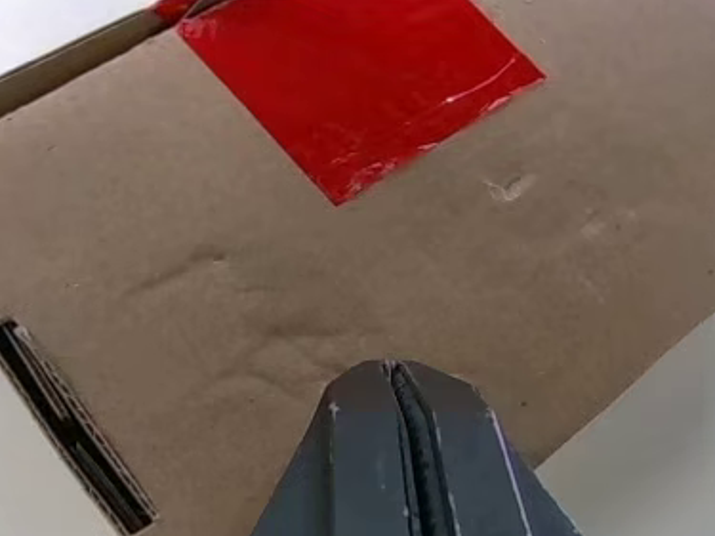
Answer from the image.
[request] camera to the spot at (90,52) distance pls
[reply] ~4.9 inches
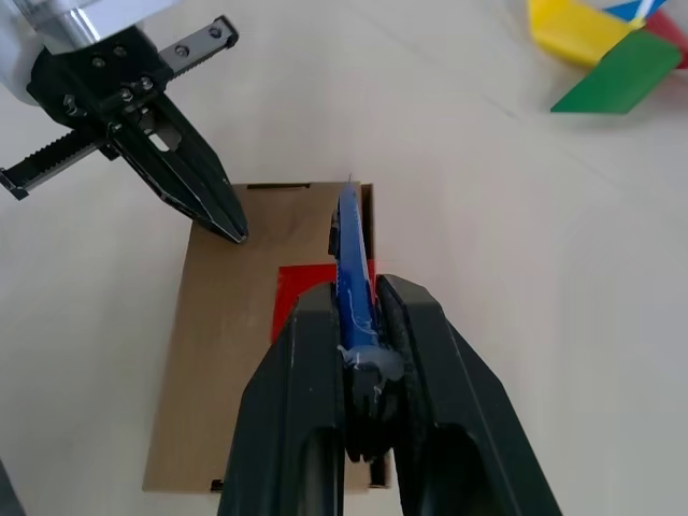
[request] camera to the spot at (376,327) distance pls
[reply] ~3.0 inches
